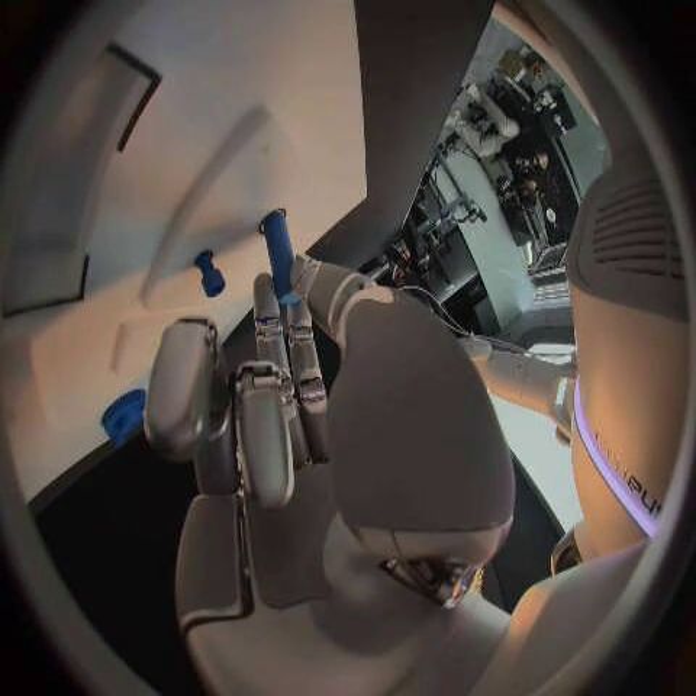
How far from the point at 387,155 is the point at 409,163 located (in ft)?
0.20

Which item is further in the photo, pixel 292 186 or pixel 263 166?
pixel 292 186

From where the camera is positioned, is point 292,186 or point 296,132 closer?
point 296,132

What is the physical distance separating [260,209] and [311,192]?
0.148 feet

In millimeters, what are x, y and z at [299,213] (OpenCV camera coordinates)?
(-36, -86, 142)

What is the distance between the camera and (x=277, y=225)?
0.11 m

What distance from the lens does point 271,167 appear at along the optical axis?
0.274ft

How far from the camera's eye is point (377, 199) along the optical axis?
0.23 meters

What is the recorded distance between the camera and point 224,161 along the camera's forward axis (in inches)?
2.38

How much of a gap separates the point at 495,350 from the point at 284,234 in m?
0.48

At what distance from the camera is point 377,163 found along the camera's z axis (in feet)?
0.50

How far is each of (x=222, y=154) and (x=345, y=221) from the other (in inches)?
7.59

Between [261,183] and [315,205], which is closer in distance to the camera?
[261,183]

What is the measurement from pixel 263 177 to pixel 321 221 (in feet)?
0.34

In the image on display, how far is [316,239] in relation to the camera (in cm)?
21.6

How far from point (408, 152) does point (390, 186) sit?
0.178ft

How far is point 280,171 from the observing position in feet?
0.30

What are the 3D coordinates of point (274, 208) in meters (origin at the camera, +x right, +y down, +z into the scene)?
(-0.046, -0.074, 0.113)

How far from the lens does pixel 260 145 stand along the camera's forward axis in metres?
0.07

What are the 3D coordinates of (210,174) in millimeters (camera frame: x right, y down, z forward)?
(-58, -60, 60)

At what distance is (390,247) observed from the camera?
600mm
